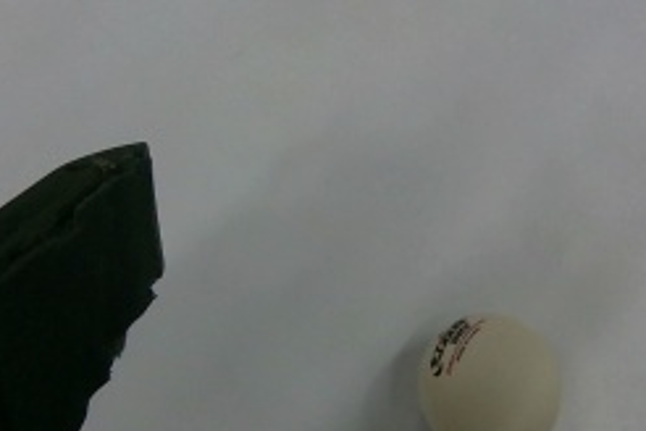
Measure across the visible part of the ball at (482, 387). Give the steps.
Actual size: about 3.8 cm
Endpoints: (418, 387), (560, 387)
Size in pixels = 560 - 418 = 142 px
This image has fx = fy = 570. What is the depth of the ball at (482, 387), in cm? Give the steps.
Distance from the camera = focal length * actual size / size in pixels = 570 * 3.8 / 142 = 15.3 cm
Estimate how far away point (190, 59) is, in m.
0.253
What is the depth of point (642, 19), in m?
0.254
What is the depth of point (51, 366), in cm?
6.5
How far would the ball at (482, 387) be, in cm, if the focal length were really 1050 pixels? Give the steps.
Distance from the camera = focal length * actual size / size in pixels = 1050 * 3.8 / 142 = 28.1 cm
